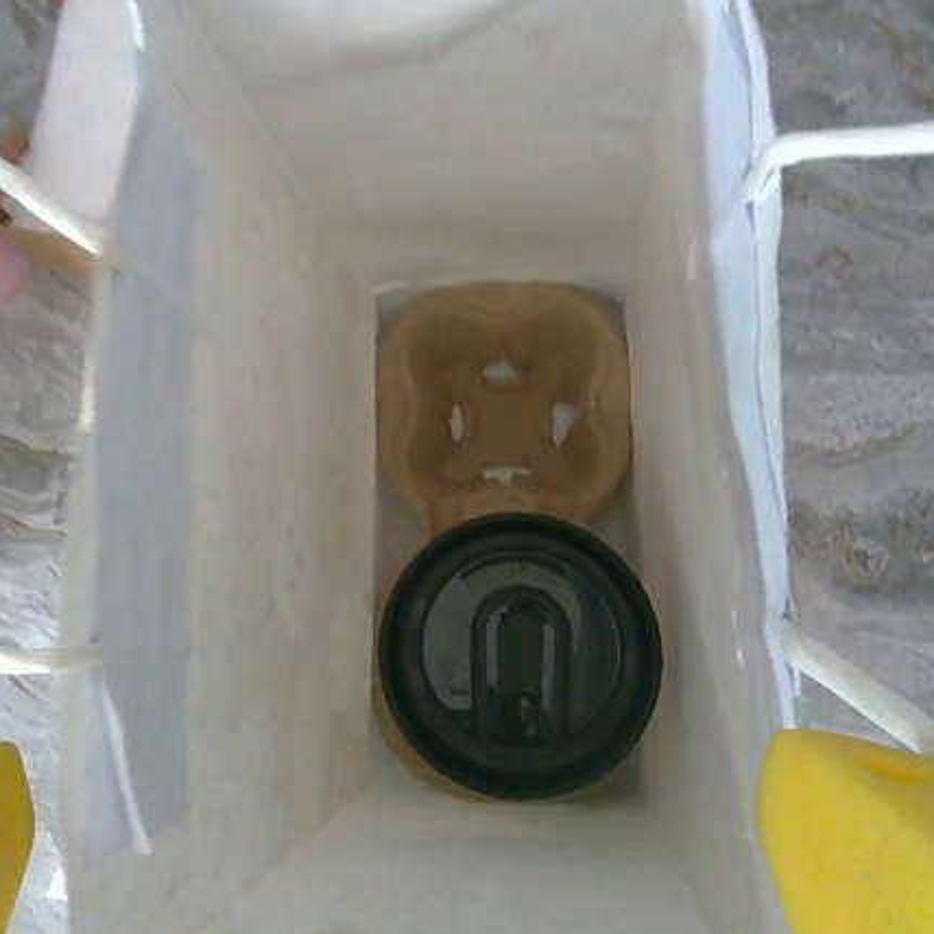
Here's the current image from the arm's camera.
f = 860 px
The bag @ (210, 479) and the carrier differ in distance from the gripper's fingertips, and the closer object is the bag.
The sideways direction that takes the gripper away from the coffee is left.
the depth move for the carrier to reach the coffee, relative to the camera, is closer
